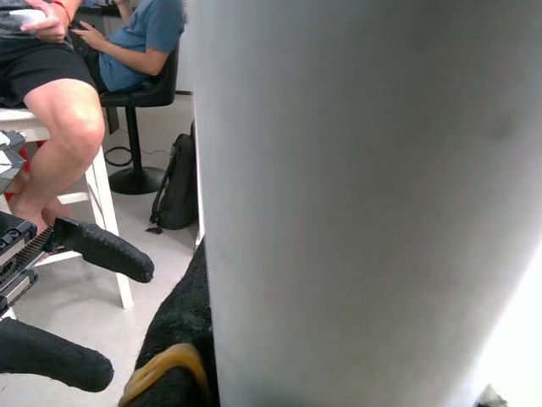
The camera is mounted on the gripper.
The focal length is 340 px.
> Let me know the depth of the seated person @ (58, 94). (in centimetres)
80.8 cm
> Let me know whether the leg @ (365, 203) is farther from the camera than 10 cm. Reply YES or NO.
NO
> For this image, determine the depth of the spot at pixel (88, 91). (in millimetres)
842 mm
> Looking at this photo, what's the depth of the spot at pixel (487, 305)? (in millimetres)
57 mm
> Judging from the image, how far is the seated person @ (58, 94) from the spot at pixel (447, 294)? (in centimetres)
96.1 cm
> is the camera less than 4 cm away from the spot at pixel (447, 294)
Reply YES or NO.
NO
